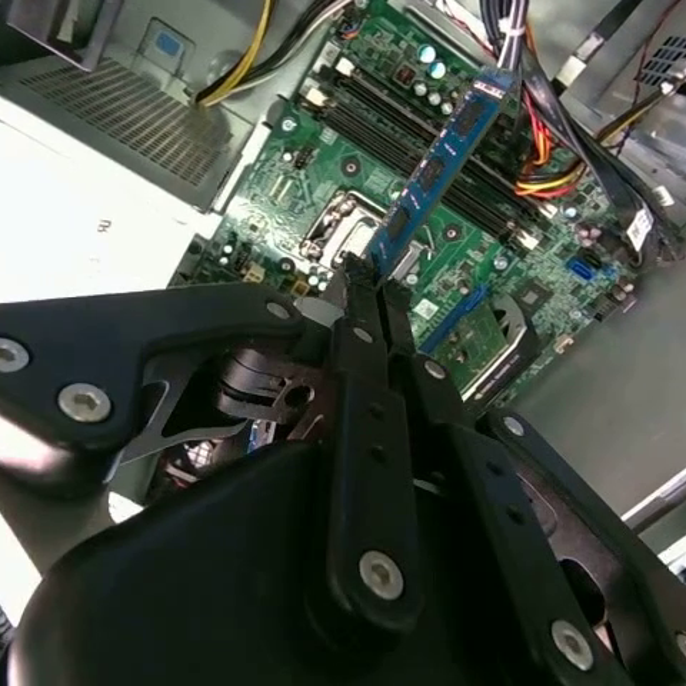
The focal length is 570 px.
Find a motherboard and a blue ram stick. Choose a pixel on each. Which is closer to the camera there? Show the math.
Motherboard: pixel (508, 275), depth ~ 36.4 cm
Blue ram stick: pixel (476, 113), depth ~ 14.9 cm
Comparison: 14.9 < 36.4
Closer: blue ram stick
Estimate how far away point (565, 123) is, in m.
0.25
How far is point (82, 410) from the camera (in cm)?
7.0
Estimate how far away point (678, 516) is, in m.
0.26
